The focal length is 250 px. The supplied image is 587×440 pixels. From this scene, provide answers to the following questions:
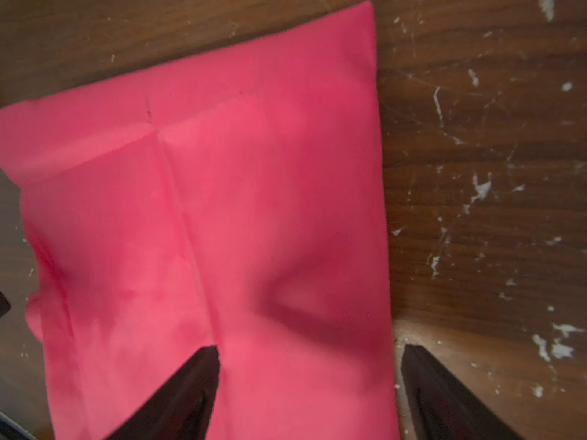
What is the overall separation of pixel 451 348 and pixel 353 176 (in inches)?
3.63

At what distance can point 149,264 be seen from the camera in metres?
0.127

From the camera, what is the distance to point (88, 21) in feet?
0.627

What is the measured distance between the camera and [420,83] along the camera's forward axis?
0.113 m

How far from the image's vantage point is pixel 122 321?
5.51 inches

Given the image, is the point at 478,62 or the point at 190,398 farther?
the point at 478,62

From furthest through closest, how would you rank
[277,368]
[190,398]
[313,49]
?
1. [277,368]
2. [313,49]
3. [190,398]

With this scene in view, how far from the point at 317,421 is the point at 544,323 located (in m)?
0.107

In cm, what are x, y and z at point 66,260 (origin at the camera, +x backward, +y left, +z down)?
(-15.1, 13.9, 2.3)

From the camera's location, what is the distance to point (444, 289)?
0.117m

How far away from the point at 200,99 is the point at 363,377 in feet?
0.433

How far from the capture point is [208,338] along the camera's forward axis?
12.6cm

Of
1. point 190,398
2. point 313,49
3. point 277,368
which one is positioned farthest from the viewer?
point 277,368

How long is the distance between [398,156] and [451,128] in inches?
0.94

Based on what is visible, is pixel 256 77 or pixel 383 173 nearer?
pixel 256 77

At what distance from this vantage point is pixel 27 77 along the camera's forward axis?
229mm

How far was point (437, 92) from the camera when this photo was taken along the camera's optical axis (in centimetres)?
11.1

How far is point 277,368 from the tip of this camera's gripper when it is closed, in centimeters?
3.1

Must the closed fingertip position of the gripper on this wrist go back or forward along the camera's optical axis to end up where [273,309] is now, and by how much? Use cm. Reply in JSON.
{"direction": "forward", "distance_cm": 2.0}

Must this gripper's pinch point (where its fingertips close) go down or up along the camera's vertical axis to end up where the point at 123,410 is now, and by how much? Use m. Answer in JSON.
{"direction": "down", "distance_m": 0.057}

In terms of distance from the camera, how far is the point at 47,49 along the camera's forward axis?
215mm

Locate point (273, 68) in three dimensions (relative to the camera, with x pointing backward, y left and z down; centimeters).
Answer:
(-9.7, 0.8, -5.5)

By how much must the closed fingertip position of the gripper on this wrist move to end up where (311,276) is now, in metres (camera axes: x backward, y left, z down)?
(-0.015, -0.003, -0.028)

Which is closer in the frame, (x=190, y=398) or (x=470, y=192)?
(x=190, y=398)

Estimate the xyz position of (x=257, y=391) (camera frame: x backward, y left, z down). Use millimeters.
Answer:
(-122, 18, 79)

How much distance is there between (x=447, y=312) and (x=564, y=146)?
0.079 meters
